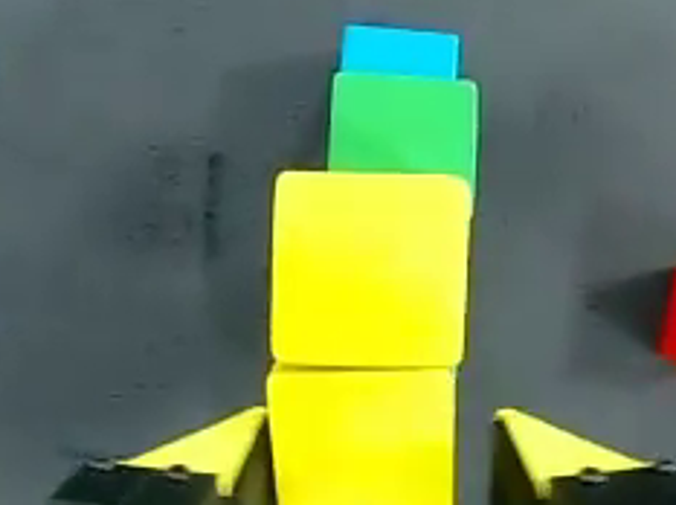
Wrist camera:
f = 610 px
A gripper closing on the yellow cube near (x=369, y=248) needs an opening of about 1.2 inches.
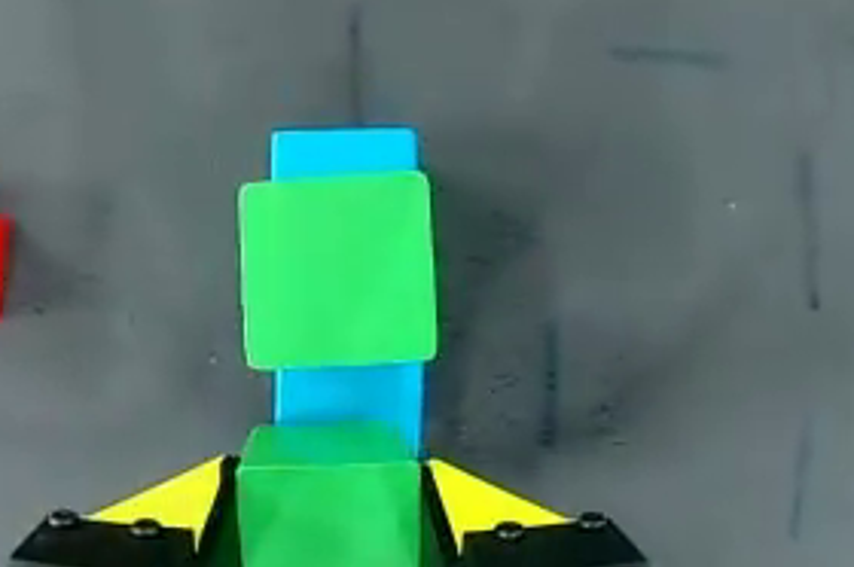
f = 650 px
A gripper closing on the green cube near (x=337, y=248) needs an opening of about 1.2 inches.
